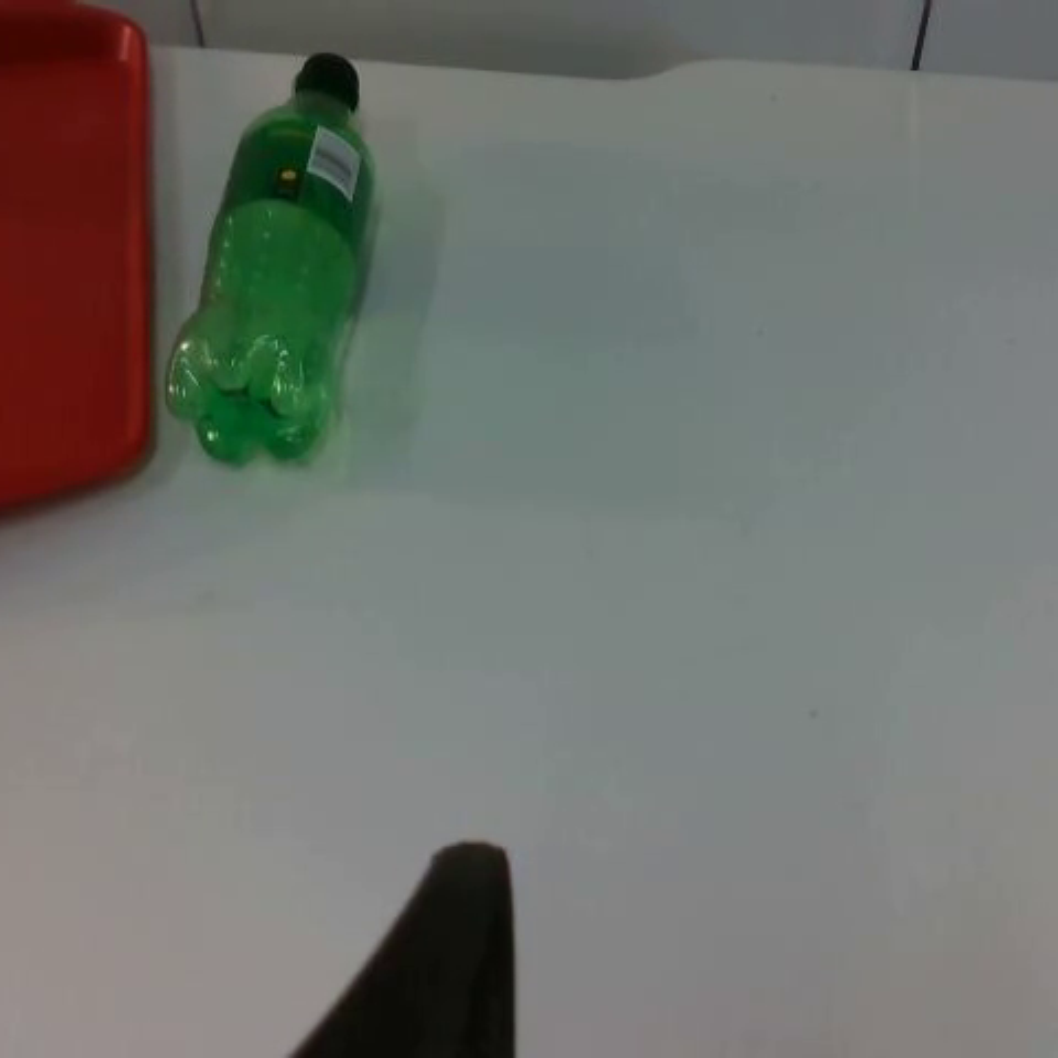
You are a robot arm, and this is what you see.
**Check whether the width of the bottle at (252, 375) is under 10 cm. (Y/N)**
Y

**Tell me which of the bottle at (252, 375) and the black cap at (331, 76) sits nearer to the lens.**
the bottle

**Kindly provide the distance between the black cap at (331, 76) and the red tray at (7, 109).**
18.0 cm

